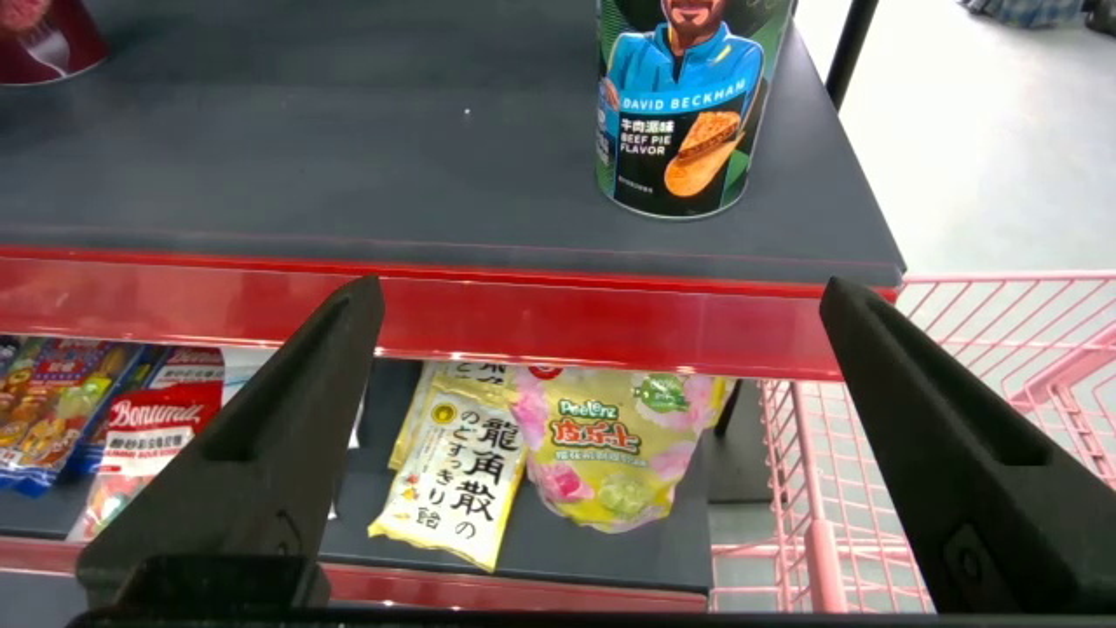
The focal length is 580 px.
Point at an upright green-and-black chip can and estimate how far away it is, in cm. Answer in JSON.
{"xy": [686, 105], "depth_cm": 19.8}
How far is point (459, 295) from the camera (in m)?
0.225
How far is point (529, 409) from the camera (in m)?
0.496
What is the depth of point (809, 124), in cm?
28.0
